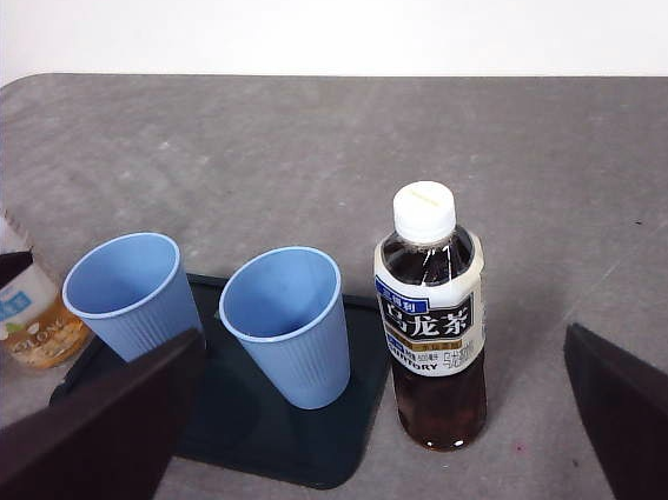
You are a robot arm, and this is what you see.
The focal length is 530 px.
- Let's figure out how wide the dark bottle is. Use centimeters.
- 5.7 cm
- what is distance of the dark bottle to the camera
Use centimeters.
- 28.1 cm
